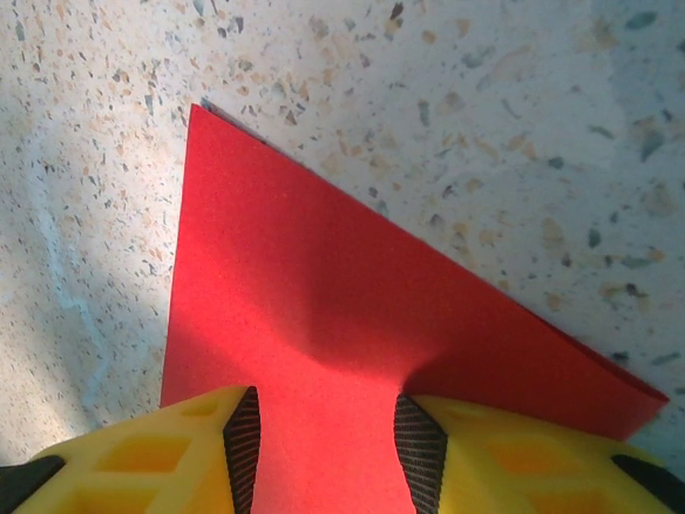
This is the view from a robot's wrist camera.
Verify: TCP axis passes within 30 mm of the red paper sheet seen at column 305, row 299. yes
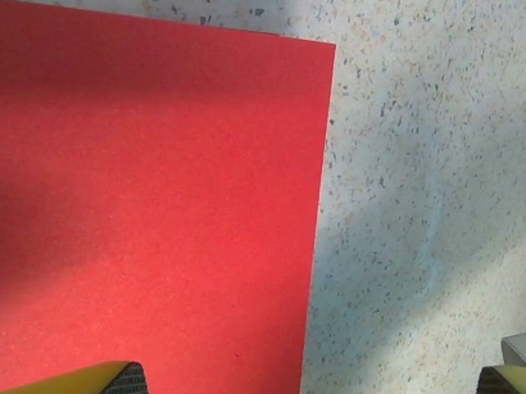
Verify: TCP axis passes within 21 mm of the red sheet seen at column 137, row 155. no
